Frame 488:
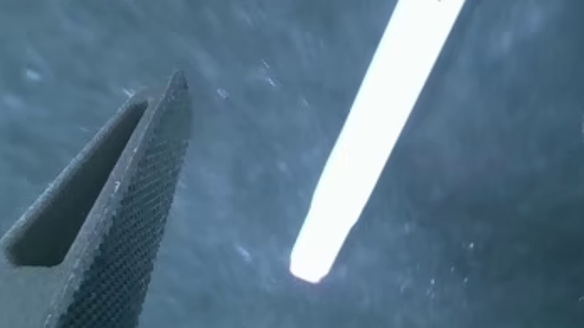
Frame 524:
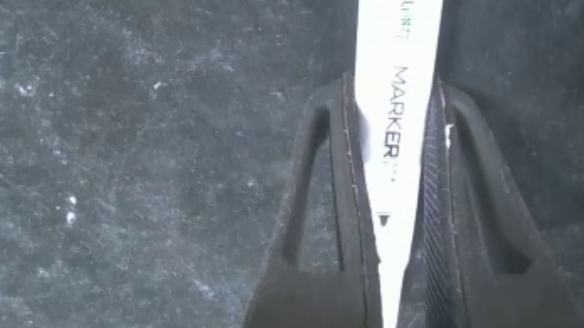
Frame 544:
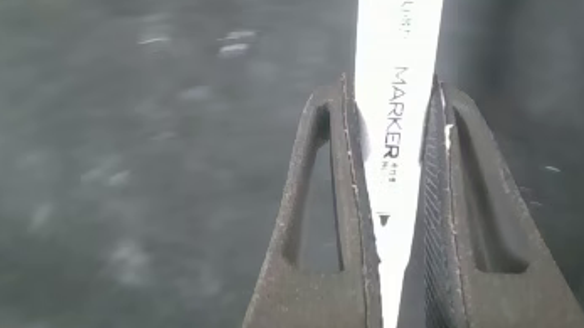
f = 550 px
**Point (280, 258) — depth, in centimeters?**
8.1 cm

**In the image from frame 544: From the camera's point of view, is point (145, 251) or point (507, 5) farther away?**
point (145, 251)

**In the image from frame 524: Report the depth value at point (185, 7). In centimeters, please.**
11.6 cm

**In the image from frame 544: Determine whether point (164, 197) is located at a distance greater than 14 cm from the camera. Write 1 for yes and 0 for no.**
1

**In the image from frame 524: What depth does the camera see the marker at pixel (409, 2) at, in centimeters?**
10.3 cm

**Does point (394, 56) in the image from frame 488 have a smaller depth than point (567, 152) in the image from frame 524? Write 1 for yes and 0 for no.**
0

